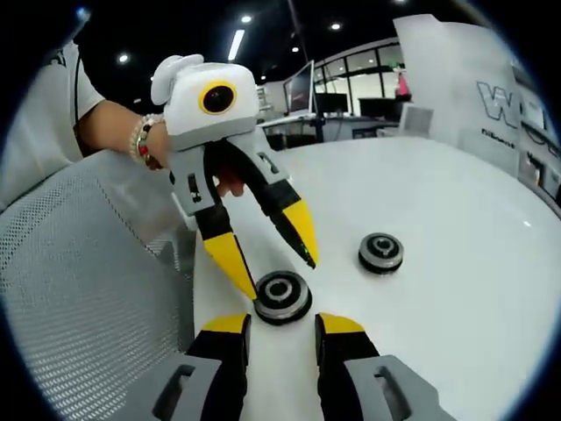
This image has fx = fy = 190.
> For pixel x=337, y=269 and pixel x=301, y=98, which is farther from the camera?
pixel x=301, y=98
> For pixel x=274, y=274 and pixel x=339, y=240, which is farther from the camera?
pixel x=339, y=240
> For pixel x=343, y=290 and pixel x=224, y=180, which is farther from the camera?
pixel x=224, y=180
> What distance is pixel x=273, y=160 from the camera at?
approx. 14.5 centimeters
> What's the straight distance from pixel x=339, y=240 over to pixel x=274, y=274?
approx. 8.6 centimeters
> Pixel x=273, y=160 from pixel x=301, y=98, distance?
approx. 72.9 centimeters
